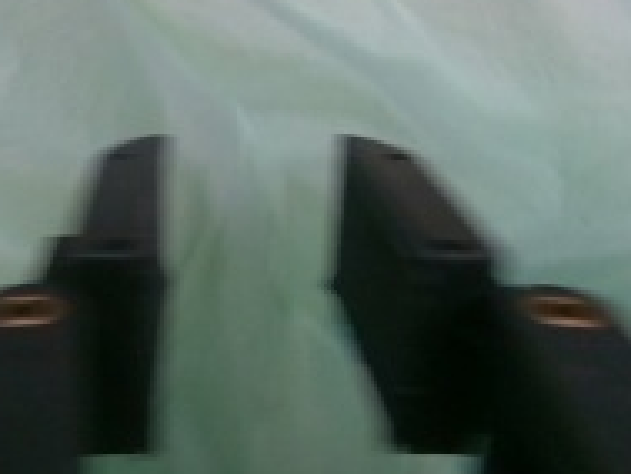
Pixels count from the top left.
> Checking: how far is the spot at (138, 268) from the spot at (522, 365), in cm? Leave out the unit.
4
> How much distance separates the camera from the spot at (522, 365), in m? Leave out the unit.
0.07
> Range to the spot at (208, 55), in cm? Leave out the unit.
18
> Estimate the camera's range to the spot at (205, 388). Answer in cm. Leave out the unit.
14
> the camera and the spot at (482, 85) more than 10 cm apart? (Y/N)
Y
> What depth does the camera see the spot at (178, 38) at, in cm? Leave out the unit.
18
